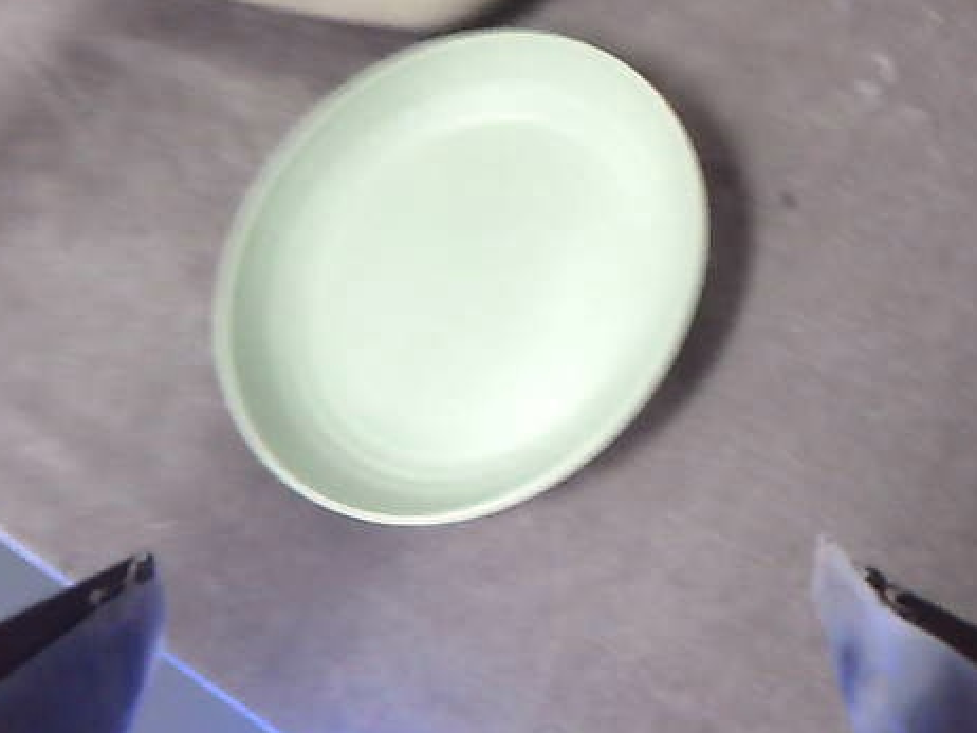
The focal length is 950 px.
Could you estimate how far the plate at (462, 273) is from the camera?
380mm
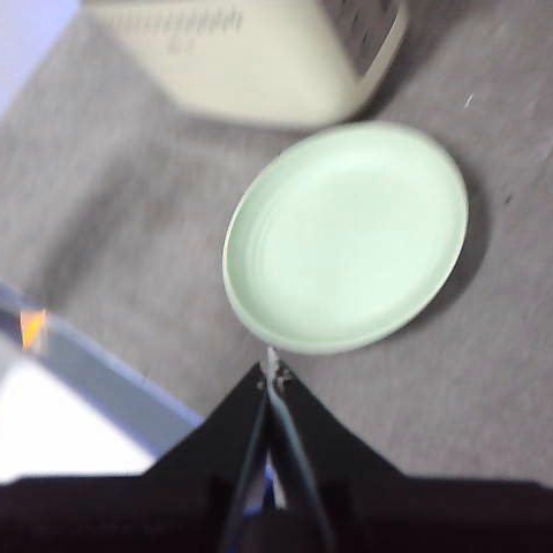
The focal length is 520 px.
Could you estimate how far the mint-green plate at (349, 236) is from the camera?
422mm
